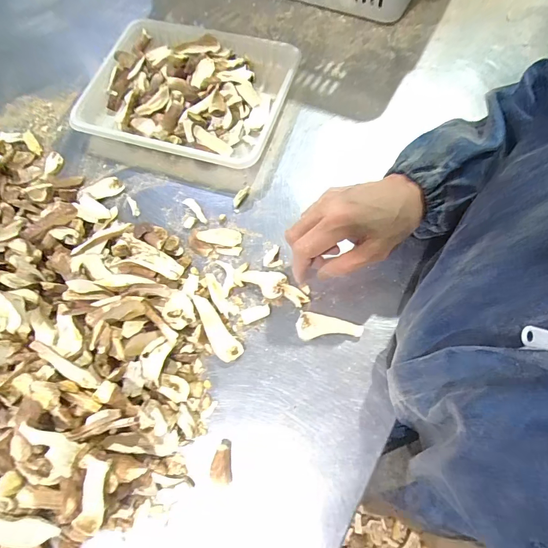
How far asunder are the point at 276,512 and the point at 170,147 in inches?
15.91

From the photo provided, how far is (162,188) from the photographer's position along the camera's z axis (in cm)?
44.6

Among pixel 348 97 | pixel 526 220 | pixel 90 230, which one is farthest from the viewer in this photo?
pixel 348 97

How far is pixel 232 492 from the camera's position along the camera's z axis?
12.75 inches

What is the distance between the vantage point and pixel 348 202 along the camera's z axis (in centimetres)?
28.9

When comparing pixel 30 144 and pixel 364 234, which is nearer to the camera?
pixel 364 234

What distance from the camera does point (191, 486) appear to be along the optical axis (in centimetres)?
32.5

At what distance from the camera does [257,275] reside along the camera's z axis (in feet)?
1.265

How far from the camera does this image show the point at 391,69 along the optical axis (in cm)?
47.4

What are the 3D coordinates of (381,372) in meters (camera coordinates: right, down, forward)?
(0.107, 0.098, 0.348)

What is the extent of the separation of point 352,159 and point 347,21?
209mm

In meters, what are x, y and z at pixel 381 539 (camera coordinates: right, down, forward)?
(0.173, 0.425, 0.562)

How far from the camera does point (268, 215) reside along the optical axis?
42.1 cm

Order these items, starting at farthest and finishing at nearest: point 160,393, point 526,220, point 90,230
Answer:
point 90,230 → point 160,393 → point 526,220

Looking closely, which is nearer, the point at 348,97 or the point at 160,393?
the point at 160,393

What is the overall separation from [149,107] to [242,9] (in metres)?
0.252

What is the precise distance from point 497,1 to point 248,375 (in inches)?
23.72

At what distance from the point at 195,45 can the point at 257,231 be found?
29.7cm

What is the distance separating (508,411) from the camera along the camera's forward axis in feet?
0.612

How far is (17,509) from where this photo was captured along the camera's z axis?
0.290 meters

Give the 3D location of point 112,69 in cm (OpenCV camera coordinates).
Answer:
(-22.3, -28.4, 48.7)

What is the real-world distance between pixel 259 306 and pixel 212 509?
0.633 feet

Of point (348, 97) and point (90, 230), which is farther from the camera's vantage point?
point (348, 97)
